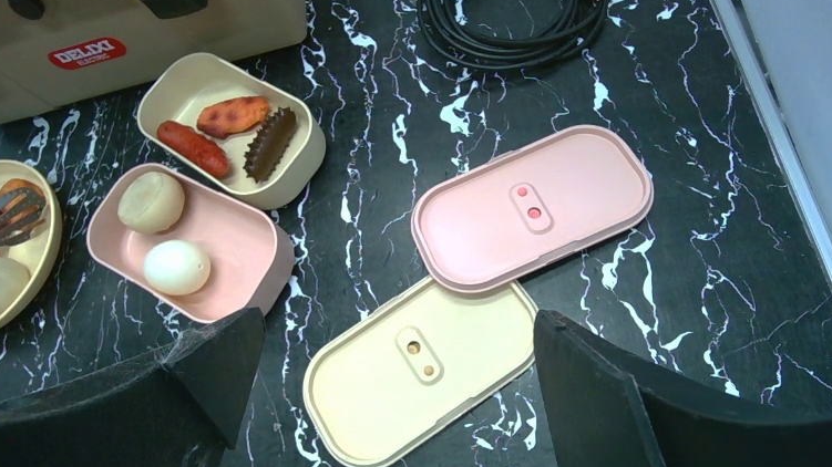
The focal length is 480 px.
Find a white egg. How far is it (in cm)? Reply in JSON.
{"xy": [175, 260], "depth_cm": 39.1}
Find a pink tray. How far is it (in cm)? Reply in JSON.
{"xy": [244, 241], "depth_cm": 43.0}
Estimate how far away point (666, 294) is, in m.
0.349
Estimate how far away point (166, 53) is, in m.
0.479
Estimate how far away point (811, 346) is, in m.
0.319
